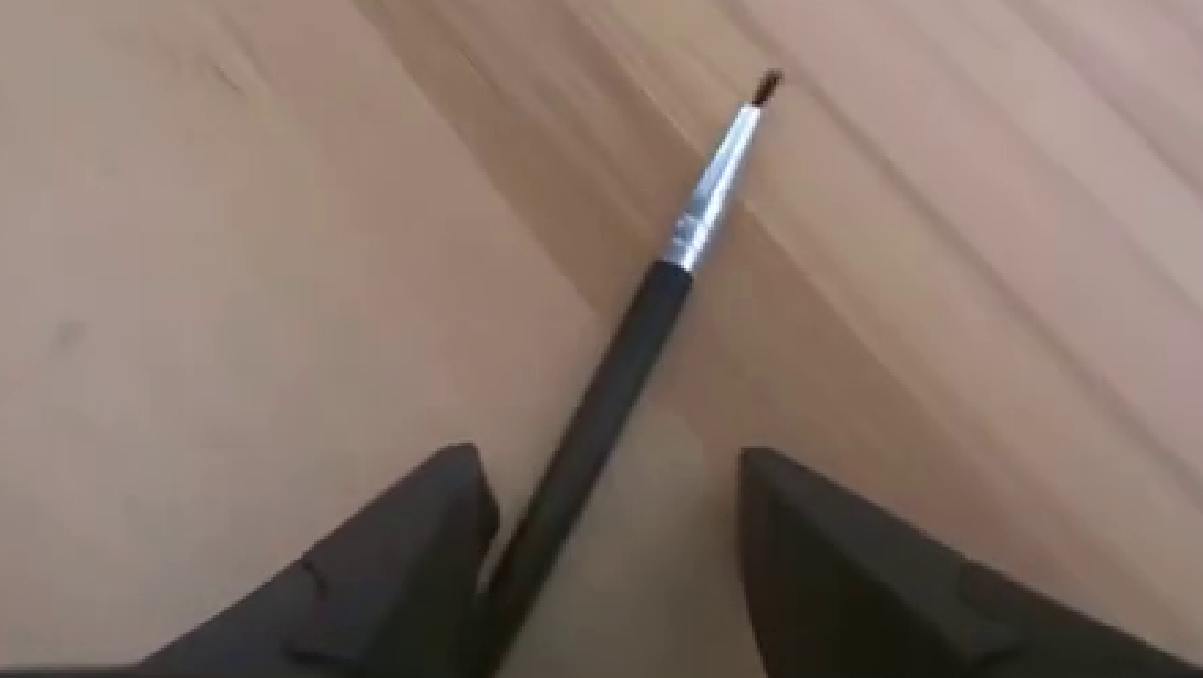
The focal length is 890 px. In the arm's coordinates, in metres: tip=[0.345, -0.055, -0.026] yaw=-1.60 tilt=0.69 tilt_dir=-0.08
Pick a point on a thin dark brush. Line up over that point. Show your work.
Thin dark brush: at (668, 274)
Spot straight below the gripper: (611, 487)
Offset right in the picture ≈ 0.006 m
Offset up in the picture ≈ 0.024 m
Picture right, in the arm's axes = (cos(yaw), sin(yaw)) = (cos(-1.60), sin(-1.60)) = (-0.029, -1.000)
Picture up, in the arm's axes = (-sin(yaw), cos(yaw)) = (1.000, -0.029)
Move = offset right × picture right + offset up × picture up = 0.006 × (-0.029, -1.000) + 0.024 × (1.000, -0.029) = (0.024, -0.007) m
Target = tip + move = (0.345, -0.055) + (0.024, -0.007) = (0.369, -0.062) m
Distance to move = √(0.024² + (-0.007)²) = 0.025 m
Lined up already (within 0.02 m)? 0.025 ≥ 0.02, so no
